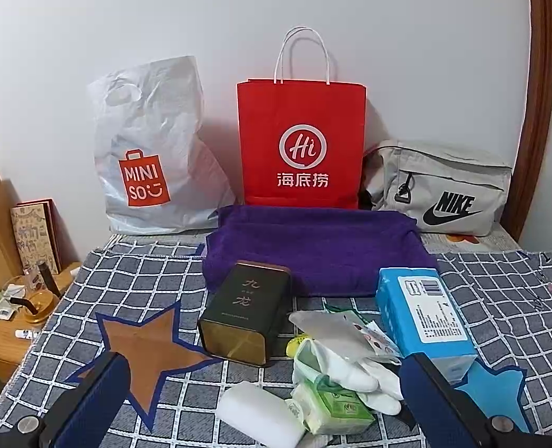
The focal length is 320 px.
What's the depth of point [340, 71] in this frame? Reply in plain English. The depth of point [340, 71] is 62.2 cm.
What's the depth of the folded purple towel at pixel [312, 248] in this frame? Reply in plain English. The depth of the folded purple towel at pixel [312, 248] is 56.1 cm.
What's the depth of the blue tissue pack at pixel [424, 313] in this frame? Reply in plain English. The depth of the blue tissue pack at pixel [424, 313] is 34.5 cm.
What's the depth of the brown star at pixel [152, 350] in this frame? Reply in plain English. The depth of the brown star at pixel [152, 350] is 35.8 cm.
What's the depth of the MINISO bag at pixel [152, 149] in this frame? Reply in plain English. The depth of the MINISO bag at pixel [152, 149] is 48.9 cm.
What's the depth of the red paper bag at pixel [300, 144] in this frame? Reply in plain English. The depth of the red paper bag at pixel [300, 144] is 57.5 cm.
